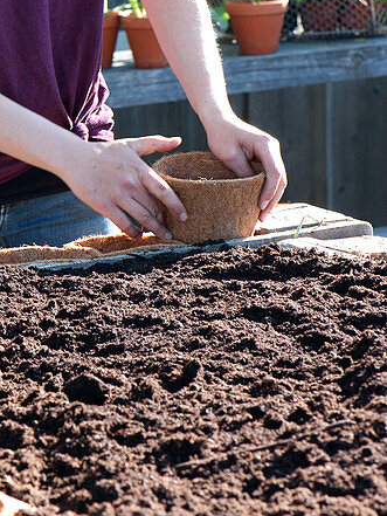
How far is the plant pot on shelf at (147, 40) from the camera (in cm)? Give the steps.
Opposite edges: (129, 12), (154, 68)
True size ≈ 15.2 cm
Size in pixels = √((154 − 129)² + (68 − 12)²) = 61 px
Focal length ≈ 2870 px
Distance from the camera = focal length × true size / size in pixels = 2870 × 15.2 / 61 = 715.1 cm
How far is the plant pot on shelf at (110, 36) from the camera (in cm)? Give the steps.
Opposite edges: (111, 10), (108, 68)
True size ≈ 14.8 cm
Size in pixels = √((111 − 108)² + (68 − 10)²) = 58 px
Distance from the camera = focal length × true size / size in pixels = 2870 × 14.8 / 58 = 732.3 cm
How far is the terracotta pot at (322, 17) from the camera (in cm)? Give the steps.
Opposite edges: (300, 15), (339, 15)
True size ≈ 10.7 cm
Size in pixels = 339 − 300 = 39 px
Distance from the camera = focal length × true size / size in pixels = 2870 × 10.7 / 39 = 787.4 cm
